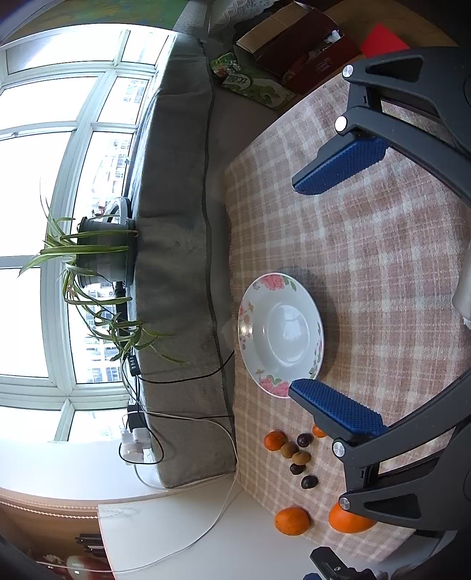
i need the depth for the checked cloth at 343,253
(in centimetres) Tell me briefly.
Around 23.4 centimetres.

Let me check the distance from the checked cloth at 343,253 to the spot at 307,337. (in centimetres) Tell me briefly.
approx 12.0 centimetres

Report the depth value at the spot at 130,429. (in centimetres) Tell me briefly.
Estimated at 40.2 centimetres.

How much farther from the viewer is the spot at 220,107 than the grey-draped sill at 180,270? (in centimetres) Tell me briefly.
7.8 centimetres.

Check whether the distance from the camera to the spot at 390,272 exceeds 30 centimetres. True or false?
False

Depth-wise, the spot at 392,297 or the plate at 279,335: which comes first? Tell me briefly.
It's the spot at 392,297.

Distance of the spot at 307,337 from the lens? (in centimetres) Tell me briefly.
Somewhere near 28.2 centimetres.

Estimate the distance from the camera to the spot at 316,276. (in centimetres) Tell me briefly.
Somewhere near 27.5 centimetres.

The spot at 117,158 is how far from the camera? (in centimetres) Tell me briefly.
About 107.2 centimetres.

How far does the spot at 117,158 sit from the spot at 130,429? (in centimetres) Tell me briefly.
roughly 137.9 centimetres

